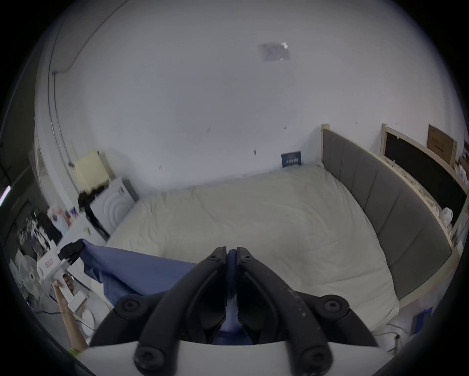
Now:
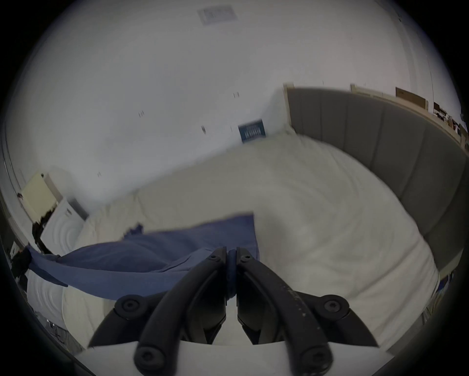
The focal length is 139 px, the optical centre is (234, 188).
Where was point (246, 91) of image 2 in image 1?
[291, 126]
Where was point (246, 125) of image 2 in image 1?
[288, 154]
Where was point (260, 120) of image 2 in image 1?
[299, 152]
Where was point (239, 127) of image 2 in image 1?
[282, 154]
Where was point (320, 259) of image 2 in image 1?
[310, 256]
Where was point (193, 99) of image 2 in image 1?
[249, 127]
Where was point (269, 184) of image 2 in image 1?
[293, 206]
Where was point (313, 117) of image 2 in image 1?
[337, 160]
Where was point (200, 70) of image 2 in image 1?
[257, 104]
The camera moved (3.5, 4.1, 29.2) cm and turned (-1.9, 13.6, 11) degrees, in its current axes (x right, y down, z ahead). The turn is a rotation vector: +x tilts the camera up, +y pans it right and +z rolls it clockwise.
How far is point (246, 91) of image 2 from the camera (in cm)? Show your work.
In image 1: (291, 126)
Lens distortion: too large to triangulate
Depth ≈ 77.4 cm
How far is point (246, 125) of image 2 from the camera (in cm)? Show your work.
In image 1: (288, 154)
Lens distortion: small
Corrected for the turn = (288, 154) rotated by (1.9, -13.6, -11) degrees = (246, 145)
Shift in y = 145 - 125 = 20 px
Pixels from centre = 145 - 188 = -43 px
Depth = (focal length · move down - pixels from centre · move ahead) / shift = (139 · 4.1 - (-43) · 29.2) / 20 = (569.9 - (-1255.6)) / 20 = 1825.5 / 20 = 91.3 cm
